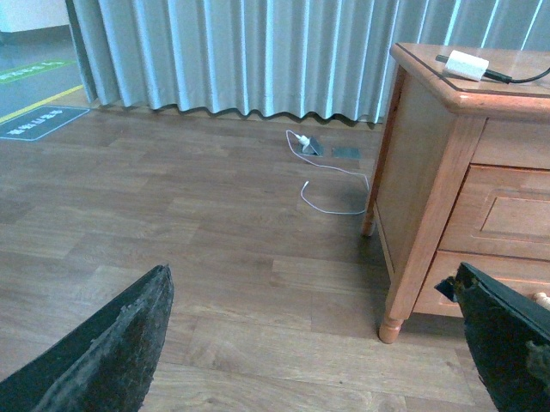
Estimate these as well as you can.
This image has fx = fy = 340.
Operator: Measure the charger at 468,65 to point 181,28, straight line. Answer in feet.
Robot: 5.0
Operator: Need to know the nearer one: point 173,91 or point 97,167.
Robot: point 97,167
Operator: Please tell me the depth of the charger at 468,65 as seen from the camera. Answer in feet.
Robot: 1.4
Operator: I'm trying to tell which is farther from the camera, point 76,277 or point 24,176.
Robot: point 24,176
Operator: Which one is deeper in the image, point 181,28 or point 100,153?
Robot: point 181,28
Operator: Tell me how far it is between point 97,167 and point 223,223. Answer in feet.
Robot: 2.0
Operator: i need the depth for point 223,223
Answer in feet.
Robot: 3.4
